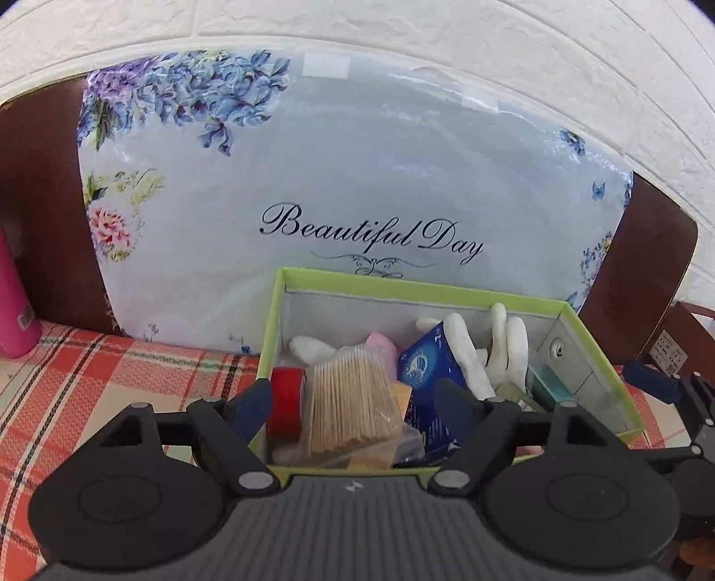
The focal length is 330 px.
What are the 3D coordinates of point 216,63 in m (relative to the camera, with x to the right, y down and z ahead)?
(-0.089, -0.158, 0.163)

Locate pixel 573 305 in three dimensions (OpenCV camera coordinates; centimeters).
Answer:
(23.5, 0.3, 29.8)

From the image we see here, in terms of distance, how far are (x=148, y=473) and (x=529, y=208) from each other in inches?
11.20

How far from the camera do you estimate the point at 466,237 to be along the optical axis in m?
0.25

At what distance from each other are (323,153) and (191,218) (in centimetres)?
10.8

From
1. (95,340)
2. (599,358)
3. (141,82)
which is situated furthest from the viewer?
(95,340)

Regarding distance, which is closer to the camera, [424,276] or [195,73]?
[195,73]

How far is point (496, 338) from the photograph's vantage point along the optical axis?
0.864 feet

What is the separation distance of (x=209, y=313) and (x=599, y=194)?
0.37 m

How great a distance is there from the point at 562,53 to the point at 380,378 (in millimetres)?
305

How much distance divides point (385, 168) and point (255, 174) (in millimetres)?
89

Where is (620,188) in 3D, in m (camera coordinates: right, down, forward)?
(0.253, -0.108, 0.224)

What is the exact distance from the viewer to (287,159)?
8.06 inches

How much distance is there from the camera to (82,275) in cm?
23.9

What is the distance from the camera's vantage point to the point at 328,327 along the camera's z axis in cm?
28.2

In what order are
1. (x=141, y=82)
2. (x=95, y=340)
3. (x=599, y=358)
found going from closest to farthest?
(x=141, y=82) → (x=599, y=358) → (x=95, y=340)

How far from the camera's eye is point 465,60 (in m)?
0.19

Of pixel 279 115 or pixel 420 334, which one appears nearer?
pixel 279 115

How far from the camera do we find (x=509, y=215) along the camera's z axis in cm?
23.8

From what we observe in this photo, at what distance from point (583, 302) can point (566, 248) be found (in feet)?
0.28

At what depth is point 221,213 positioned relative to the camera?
222 mm

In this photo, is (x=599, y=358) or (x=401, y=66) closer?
(x=401, y=66)

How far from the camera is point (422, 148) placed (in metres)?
0.21
